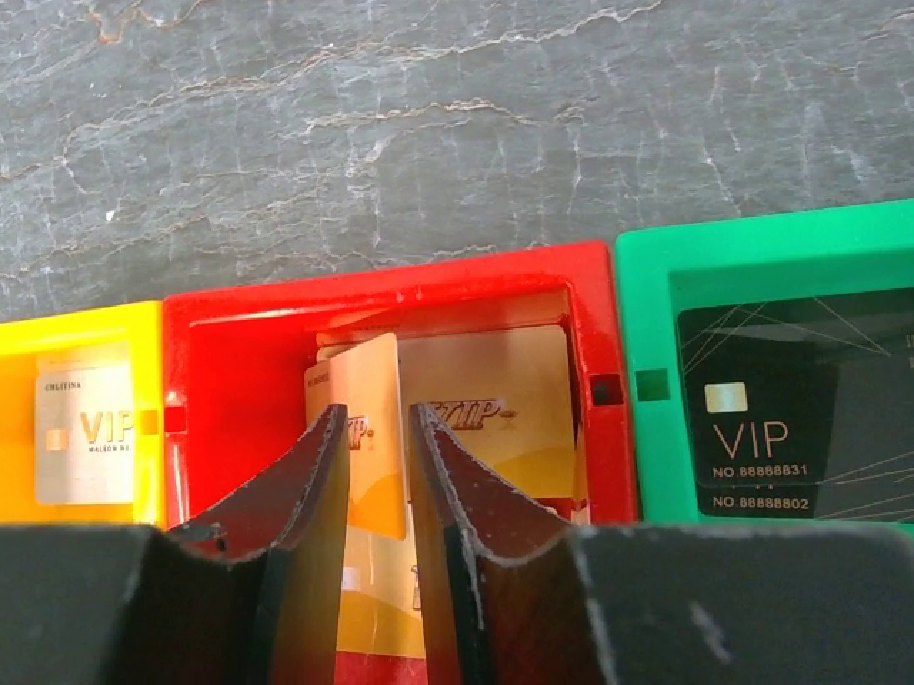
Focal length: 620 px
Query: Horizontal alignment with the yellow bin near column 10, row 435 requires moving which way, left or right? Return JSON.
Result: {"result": "left"}
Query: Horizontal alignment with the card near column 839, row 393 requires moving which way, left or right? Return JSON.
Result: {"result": "right"}
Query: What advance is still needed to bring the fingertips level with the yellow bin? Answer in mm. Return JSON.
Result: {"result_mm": 44}
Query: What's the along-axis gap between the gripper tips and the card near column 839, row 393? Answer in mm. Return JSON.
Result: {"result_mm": 20}
